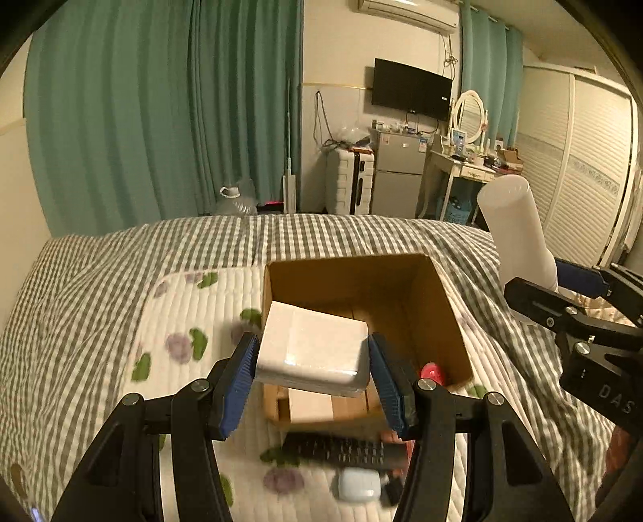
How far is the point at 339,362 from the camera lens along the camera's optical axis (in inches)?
4.09

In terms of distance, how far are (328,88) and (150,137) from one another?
4.587ft

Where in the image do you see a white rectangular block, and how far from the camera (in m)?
[314, 353], 0.105 m

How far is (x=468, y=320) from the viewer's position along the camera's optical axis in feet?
1.180

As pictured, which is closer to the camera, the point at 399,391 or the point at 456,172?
the point at 399,391

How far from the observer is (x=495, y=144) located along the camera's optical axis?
1.703m

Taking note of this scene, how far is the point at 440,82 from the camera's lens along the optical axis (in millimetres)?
1434

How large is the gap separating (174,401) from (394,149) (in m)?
1.897

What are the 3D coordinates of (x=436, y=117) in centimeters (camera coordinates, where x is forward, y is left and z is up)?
(165.5, -110.2, 138.6)

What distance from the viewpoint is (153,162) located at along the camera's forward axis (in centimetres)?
117.0

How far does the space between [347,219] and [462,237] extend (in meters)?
0.286

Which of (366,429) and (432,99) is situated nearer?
(366,429)

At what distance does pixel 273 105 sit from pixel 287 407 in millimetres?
2142

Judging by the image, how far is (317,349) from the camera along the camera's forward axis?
10.7 centimetres

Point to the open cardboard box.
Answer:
(442, 321)

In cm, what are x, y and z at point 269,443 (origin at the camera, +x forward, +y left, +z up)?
(24.9, 5.2, -20.7)

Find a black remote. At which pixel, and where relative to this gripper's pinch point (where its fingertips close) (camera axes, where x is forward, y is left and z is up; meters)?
(342, 452), offset (0.102, -0.036, -0.172)

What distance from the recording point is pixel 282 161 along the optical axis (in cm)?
200.8

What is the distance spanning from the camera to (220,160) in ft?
6.300

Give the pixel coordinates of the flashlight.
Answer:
[515, 237]

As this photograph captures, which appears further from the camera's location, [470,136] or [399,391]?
[470,136]
